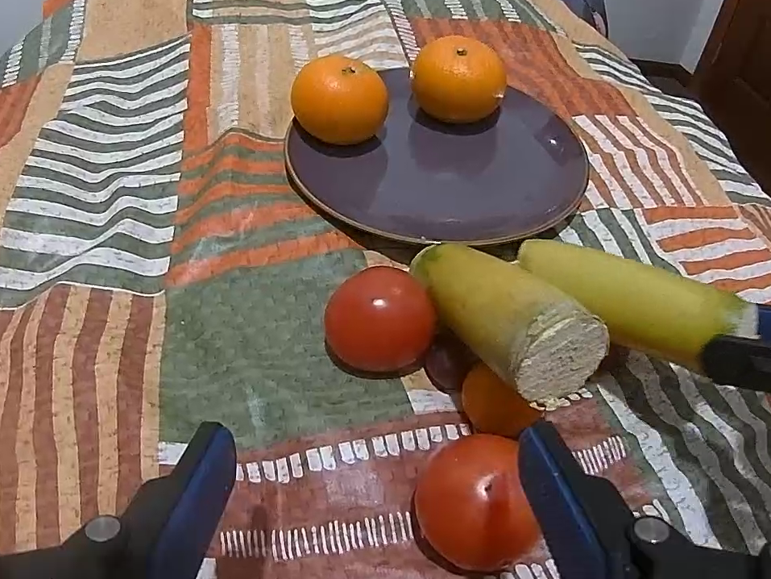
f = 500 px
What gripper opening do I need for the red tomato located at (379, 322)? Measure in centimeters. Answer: About 4.7 cm.
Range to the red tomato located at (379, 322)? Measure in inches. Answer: About 7.9 in.
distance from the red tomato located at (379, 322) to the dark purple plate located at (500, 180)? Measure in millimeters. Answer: About 149 mm.
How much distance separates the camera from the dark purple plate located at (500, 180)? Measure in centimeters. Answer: About 29.7 cm.
